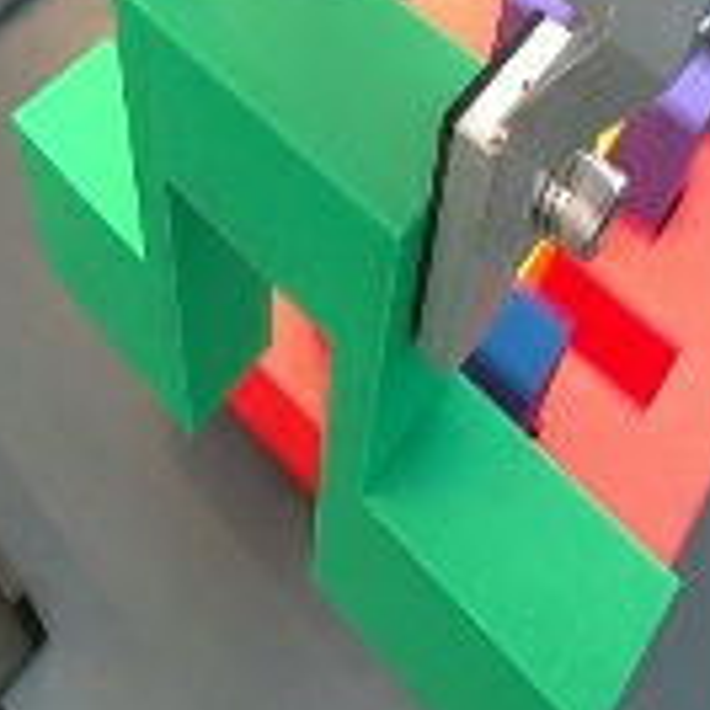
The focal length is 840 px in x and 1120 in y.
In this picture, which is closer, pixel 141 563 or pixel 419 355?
pixel 419 355

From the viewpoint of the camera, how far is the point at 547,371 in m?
0.312

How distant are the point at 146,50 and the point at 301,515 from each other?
0.896 feet

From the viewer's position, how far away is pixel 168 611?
372mm

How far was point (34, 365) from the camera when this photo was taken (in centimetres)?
41.6

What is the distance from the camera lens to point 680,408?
37.5 centimetres

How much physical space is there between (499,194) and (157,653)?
296mm

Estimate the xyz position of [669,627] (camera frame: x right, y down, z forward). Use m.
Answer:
(0.141, 0.092, 0.392)

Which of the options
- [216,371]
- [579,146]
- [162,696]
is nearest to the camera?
[579,146]

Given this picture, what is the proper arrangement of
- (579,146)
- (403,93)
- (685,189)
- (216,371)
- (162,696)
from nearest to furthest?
(579,146), (403,93), (216,371), (162,696), (685,189)

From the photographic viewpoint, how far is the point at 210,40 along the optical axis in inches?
5.29

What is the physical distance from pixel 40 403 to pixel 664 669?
0.308 m

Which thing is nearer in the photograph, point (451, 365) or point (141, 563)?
point (451, 365)

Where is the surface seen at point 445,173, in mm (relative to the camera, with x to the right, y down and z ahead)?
(12, -19, 116)

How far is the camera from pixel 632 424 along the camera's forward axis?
36.9 centimetres

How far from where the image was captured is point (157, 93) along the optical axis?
0.146 meters

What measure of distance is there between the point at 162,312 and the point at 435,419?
6.5 centimetres

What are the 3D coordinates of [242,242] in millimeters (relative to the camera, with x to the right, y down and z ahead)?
(-20, -15, 149)

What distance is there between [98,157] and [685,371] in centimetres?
28.1

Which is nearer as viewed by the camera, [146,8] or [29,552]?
[146,8]

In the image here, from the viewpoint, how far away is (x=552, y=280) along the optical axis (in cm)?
41.8

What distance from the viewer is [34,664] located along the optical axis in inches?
14.01

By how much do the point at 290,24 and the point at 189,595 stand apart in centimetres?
27.6
